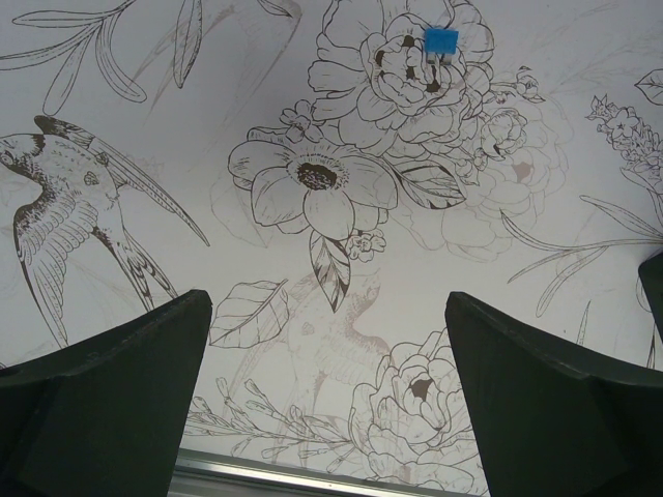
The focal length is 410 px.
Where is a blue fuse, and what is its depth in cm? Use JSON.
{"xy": [440, 41], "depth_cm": 23.1}
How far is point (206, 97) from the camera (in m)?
0.22
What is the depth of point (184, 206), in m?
0.23
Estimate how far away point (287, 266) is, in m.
0.24
